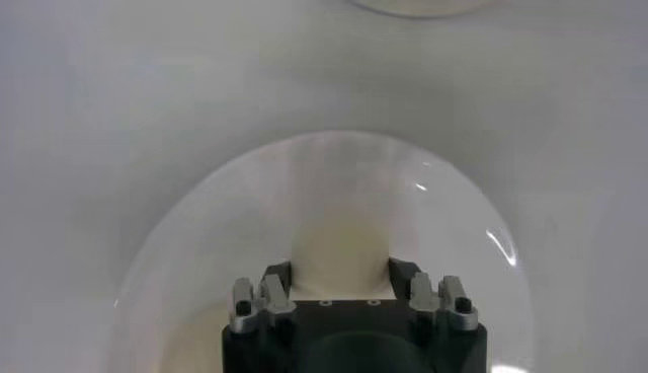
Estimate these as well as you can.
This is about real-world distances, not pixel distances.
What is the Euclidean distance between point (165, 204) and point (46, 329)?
Around 11.1 cm
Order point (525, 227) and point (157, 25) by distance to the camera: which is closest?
Point (157, 25)
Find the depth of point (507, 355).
Around 26.7 cm
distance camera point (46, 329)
Around 21.8 cm
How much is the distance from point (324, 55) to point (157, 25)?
Around 11.8 cm
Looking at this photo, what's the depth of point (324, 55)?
Around 25.2 cm
